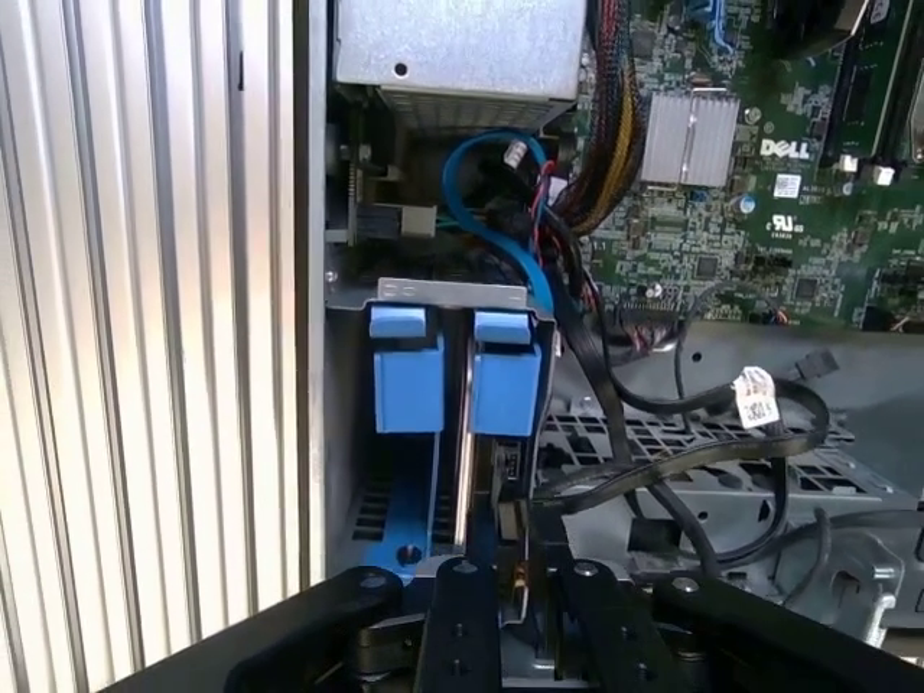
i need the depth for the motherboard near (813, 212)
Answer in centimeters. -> 30 centimetres
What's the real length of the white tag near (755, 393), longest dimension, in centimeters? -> 2 centimetres
